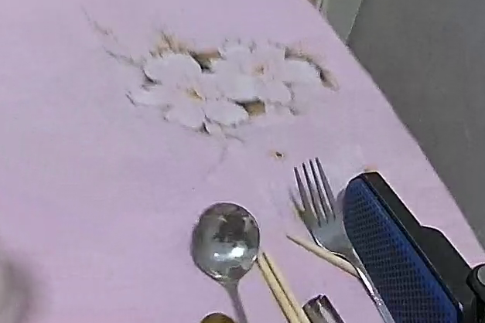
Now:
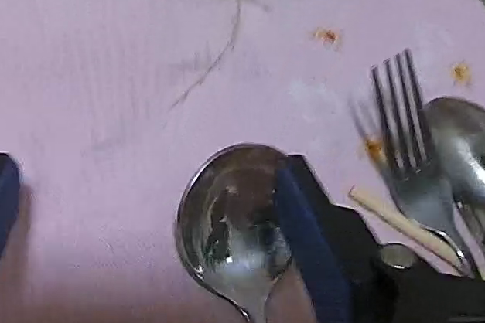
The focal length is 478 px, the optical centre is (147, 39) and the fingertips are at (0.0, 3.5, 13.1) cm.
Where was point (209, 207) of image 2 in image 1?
[211, 231]
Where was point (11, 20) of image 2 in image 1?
[100, 148]
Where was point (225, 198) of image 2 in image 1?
[214, 227]
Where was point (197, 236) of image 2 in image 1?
[203, 246]
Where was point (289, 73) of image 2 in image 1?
[255, 175]
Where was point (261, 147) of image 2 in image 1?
[235, 206]
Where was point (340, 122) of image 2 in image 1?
[283, 200]
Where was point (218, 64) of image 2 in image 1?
[213, 171]
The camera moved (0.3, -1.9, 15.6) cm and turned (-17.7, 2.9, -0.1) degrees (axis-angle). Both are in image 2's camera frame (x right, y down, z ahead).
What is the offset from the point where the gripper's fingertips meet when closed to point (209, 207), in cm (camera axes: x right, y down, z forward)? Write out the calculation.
Match in image 1: (211, 231)
Lens distortion: too large to triangulate
Estimated depth ~ 12.6 cm
Right of the camera ~ 1.7 cm
Down from the camera ~ 4.7 cm
Offset = (right, down, depth) - fingertips = (1.7, 4.7, 12.6) - (0.0, 3.5, 13.1) = (1.7, 1.2, -0.5) cm
Is that point where the fingertips would close? maybe
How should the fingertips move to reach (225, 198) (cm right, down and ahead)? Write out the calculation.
Match in image 1: (214, 227)
Lens distortion: too large to triangulate
Estimated depth ~ 12.8 cm
Right of the camera ~ 2.2 cm
Down from the camera ~ 4.5 cm
Offset = (right, down, depth) - fingertips = (2.2, 4.5, 12.8) - (0.0, 3.5, 13.1) = (2.2, 1.0, -0.3) cm
Is that point where the fingertips would close? maybe
